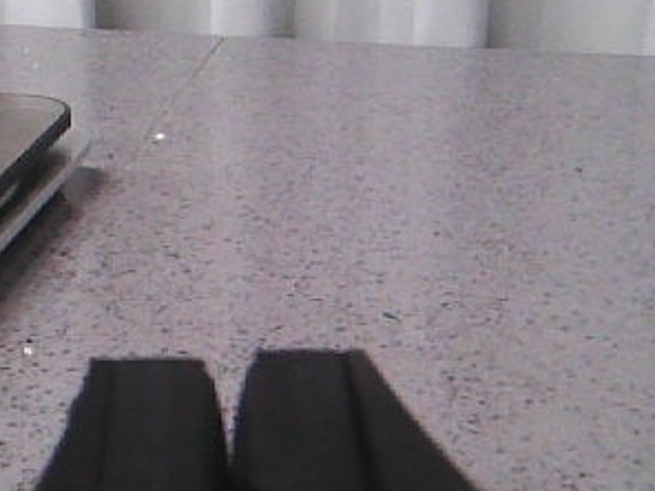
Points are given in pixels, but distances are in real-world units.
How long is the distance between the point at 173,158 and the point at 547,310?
199 mm

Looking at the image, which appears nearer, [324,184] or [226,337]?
[226,337]

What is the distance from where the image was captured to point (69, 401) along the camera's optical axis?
319 mm

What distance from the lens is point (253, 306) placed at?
1.249 ft

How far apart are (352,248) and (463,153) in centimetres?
12.5

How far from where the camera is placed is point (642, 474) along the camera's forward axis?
1.010ft

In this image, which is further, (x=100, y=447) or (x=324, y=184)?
(x=324, y=184)

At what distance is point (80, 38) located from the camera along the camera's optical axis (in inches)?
28.05

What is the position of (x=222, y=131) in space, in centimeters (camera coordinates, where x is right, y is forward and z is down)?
(-5.3, 54.7, -5.7)

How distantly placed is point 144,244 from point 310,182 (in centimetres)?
9.8

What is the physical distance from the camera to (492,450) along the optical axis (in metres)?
0.313

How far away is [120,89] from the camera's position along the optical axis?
0.610m

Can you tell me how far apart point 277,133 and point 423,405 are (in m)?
0.244

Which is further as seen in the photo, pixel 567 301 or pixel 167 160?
pixel 167 160

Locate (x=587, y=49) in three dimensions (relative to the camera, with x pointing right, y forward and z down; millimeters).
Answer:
(168, 725, -128)

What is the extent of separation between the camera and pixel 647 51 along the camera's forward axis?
0.717 meters

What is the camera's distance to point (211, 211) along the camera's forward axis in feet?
1.485

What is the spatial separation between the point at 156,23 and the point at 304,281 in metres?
0.408

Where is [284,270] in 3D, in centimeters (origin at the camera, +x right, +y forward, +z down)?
(-1.6, 40.7, 0.9)

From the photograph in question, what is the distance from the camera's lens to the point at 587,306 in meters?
0.394

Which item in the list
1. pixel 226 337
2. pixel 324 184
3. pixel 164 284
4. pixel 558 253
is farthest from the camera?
pixel 324 184

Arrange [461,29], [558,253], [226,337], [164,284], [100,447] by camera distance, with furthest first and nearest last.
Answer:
1. [461,29]
2. [558,253]
3. [164,284]
4. [226,337]
5. [100,447]

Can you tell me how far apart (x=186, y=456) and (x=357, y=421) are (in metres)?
0.016
